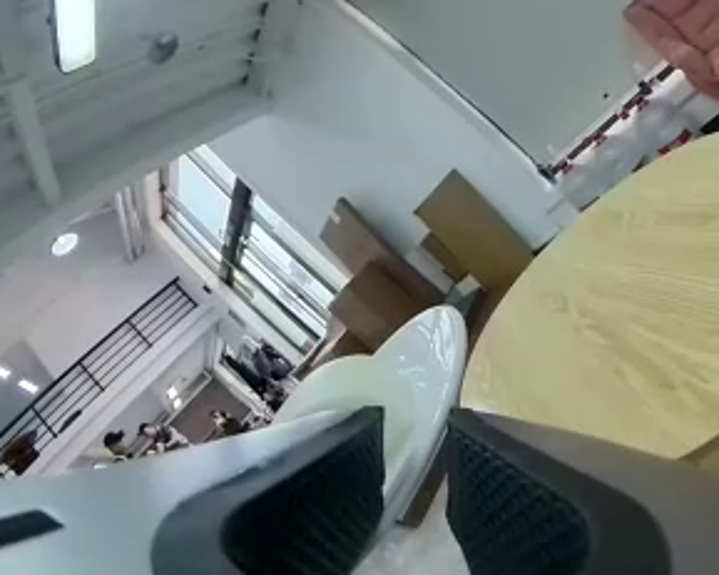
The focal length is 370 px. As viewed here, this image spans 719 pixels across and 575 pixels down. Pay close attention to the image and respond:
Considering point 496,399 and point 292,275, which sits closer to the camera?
point 496,399

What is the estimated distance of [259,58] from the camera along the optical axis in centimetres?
261.4

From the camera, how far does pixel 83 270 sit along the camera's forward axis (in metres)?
6.397

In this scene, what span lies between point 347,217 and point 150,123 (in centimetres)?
164.0

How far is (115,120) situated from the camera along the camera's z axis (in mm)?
2102

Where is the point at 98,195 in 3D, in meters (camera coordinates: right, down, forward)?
(-1.653, -0.523, 2.131)

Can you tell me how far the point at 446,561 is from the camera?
1247 millimetres

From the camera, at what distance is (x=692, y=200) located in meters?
0.335

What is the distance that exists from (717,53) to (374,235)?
8.197 feet

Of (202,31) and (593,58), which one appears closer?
(593,58)

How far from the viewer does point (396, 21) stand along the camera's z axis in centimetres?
209.7

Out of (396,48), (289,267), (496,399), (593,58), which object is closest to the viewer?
(496,399)

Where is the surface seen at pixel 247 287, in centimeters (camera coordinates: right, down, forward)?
(-184.6, 2.0, 622.3)

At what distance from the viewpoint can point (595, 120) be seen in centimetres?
175.4

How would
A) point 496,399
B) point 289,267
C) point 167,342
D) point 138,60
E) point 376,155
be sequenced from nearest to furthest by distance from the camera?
point 496,399
point 138,60
point 376,155
point 289,267
point 167,342

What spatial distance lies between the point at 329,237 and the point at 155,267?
510.9 centimetres

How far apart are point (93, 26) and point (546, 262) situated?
181.9 cm

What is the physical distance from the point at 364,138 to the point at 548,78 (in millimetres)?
1394

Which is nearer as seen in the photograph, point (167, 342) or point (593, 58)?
point (593, 58)

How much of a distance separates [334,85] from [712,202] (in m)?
2.699

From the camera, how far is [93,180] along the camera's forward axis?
2.079 metres

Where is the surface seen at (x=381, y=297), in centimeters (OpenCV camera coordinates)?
(17.2, 8.0, 295.2)

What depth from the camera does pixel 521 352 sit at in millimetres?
480
